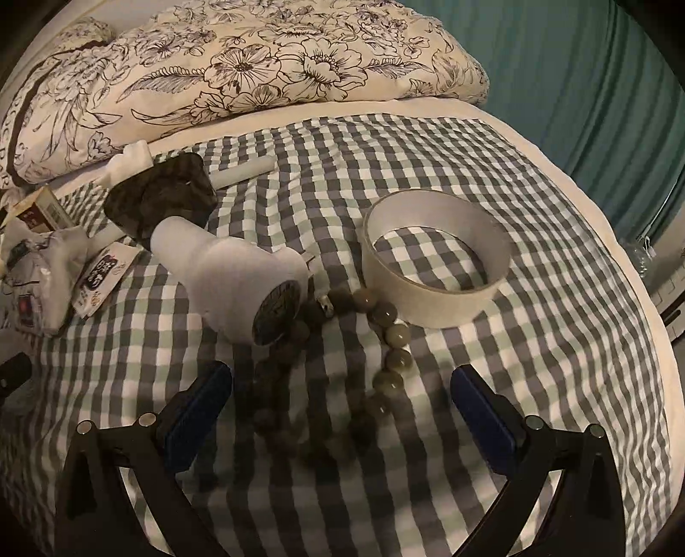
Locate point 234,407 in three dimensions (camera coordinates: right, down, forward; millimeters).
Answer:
(-48, 57, 101)

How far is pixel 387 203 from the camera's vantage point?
0.493 ft

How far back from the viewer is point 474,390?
8.4 centimetres

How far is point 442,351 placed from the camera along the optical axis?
12.2cm

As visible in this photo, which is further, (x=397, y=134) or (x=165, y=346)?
(x=397, y=134)

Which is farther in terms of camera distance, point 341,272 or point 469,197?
point 469,197

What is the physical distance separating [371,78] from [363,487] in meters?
0.47

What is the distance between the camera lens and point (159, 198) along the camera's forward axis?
0.13m

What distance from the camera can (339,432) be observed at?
9.5 centimetres

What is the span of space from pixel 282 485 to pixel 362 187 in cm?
19.2

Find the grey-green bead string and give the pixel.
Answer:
(387, 343)

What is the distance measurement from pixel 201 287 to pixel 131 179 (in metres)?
0.10

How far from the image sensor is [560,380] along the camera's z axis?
10.3 centimetres

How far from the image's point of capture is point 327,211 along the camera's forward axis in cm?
17.3

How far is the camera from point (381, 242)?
16.4 centimetres

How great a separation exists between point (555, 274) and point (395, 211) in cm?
13.2

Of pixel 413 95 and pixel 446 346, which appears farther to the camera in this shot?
pixel 413 95

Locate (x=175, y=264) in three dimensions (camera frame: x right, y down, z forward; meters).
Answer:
(-0.087, -0.008, 0.118)

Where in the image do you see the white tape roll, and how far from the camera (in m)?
(437,279), 0.147 m
